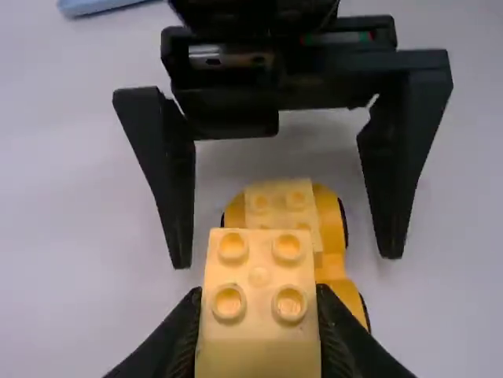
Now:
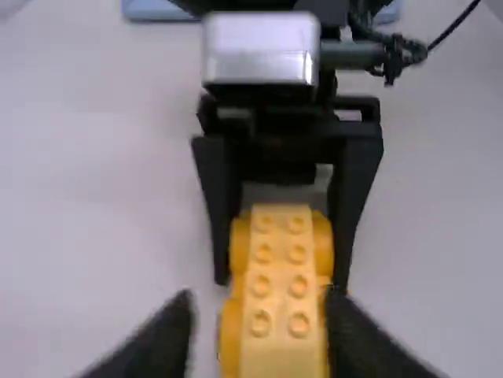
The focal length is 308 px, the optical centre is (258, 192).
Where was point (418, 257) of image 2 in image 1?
[428, 201]
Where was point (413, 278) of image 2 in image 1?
[426, 224]
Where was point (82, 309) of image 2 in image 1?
[82, 334]
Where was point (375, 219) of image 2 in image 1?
hidden
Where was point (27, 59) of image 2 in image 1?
out of view
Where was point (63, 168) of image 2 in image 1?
[35, 190]
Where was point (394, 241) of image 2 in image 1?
hidden
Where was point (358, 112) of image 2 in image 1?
moved
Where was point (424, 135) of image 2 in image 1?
hidden
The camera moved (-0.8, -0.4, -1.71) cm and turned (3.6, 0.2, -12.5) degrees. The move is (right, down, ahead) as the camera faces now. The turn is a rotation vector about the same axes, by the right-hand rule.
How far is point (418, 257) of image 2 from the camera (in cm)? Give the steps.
Match in image 1: (428, 201)
Lens distortion: small
Corrected for the turn = (428, 201) rotated by (-3.6, -0.2, 12.5) degrees = (420, 257)
Shift in x = 420 − 418 = 2 px, too small to triangulate
Estimated depth ≈ 19.0 cm
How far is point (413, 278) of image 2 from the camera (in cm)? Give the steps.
Match in image 1: (426, 224)
Lens distortion: small
Corrected for the turn = (426, 224) rotated by (-3.6, -0.2, 12.5) degrees = (414, 280)
Shift in y = 280 − 278 = 2 px, too small to triangulate
Estimated depth ≈ 18.2 cm
